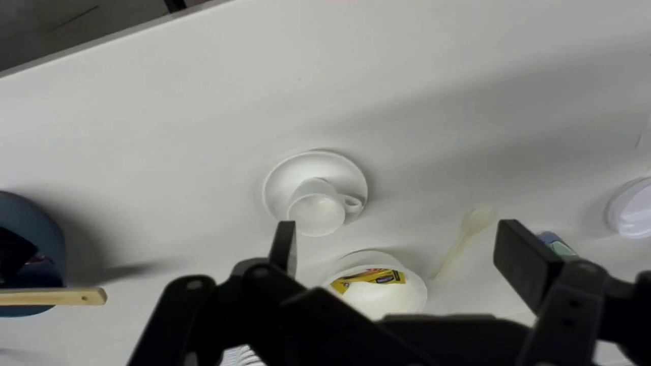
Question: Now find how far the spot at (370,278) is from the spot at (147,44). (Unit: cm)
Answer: 37.7

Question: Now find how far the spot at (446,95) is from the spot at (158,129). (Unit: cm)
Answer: 29.6

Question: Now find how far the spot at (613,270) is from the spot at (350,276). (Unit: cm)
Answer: 40.4

